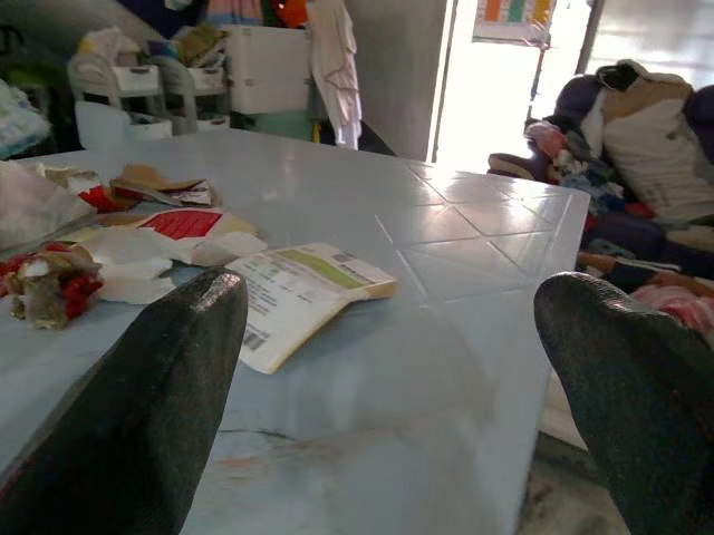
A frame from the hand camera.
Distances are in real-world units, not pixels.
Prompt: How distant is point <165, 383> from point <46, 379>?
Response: 26.0 cm

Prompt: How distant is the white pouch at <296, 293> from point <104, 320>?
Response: 13.6 cm

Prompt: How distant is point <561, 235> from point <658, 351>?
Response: 51.4 cm

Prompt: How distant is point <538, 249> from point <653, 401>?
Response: 46.0 cm

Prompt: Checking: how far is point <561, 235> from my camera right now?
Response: 54.0 cm

